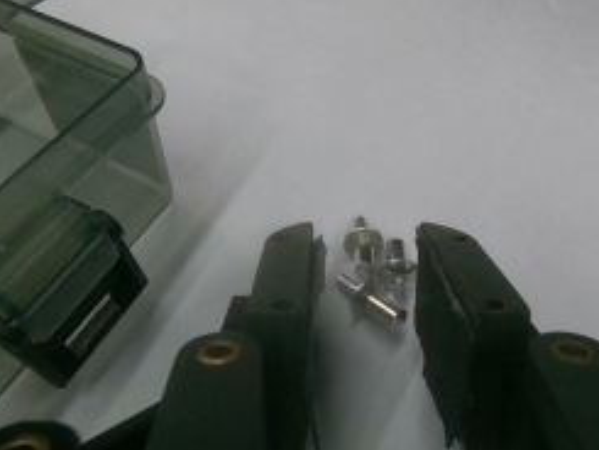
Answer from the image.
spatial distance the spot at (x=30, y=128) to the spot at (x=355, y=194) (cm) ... 9
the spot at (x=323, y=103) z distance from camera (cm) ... 16
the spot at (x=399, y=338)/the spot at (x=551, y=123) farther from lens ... spot at (x=551, y=123)
